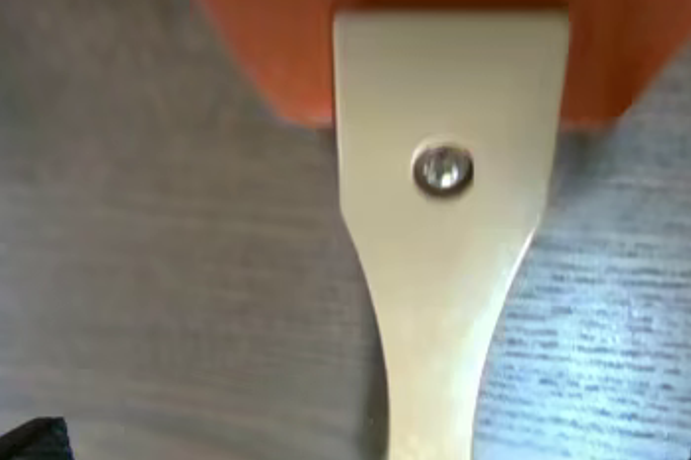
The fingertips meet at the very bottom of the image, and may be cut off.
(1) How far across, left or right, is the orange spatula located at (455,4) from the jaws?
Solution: Right by 1.2 cm
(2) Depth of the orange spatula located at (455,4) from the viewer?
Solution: 9.1 cm
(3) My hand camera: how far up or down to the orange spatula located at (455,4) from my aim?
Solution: Up by 6.1 cm
